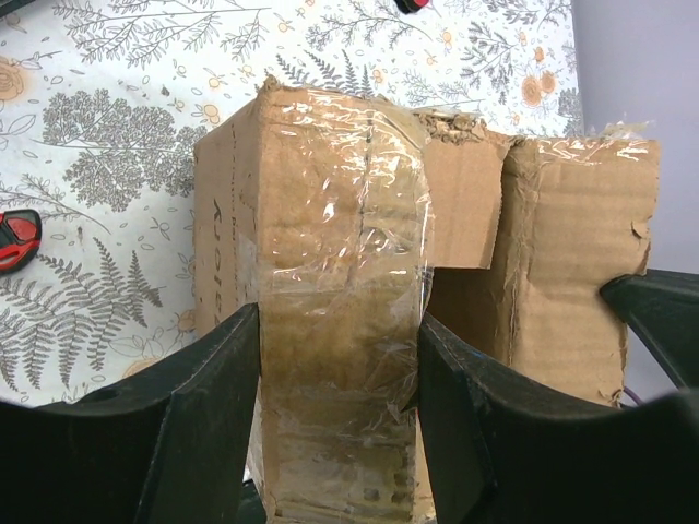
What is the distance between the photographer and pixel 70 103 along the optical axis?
30.6 centimetres

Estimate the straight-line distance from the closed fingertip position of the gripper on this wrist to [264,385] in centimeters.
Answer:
3.3

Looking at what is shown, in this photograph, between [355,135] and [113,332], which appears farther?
[113,332]

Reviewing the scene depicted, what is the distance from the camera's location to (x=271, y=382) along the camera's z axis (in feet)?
0.443

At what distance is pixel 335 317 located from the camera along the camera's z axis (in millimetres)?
131

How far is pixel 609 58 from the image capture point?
2.033 ft

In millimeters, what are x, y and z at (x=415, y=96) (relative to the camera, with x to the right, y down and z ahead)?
(82, -185, 467)

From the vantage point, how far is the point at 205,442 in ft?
0.283

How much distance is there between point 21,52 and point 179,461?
0.342 meters

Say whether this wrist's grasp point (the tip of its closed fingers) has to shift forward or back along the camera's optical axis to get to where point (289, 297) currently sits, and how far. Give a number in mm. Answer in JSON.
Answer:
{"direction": "back", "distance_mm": 18}

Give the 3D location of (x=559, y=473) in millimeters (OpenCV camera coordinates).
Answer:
(27, 26, 52)

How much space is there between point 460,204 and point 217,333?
101mm

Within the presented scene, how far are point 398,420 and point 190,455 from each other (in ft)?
0.244

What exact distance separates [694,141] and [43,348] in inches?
29.83

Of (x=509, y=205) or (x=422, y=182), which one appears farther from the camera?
(x=509, y=205)

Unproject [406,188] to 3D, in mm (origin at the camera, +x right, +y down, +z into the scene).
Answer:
(20, -24, 133)

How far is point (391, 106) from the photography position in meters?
0.134

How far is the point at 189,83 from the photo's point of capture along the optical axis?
1.141 ft

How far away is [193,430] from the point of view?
79 mm

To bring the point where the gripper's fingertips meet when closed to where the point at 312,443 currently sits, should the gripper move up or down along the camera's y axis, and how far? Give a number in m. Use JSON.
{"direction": "down", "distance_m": 0.039}

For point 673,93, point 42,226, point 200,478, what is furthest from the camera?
point 673,93

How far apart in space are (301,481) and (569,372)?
0.404ft

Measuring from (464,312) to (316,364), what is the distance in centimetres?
9.9

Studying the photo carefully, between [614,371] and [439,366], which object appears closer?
[439,366]

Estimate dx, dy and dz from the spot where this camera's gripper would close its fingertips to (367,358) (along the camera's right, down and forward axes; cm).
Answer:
(1.0, 1.1, -1.7)

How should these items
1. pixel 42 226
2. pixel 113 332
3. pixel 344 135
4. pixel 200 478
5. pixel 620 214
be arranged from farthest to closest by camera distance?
1. pixel 113 332
2. pixel 42 226
3. pixel 620 214
4. pixel 344 135
5. pixel 200 478

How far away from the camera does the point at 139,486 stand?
6.2 cm
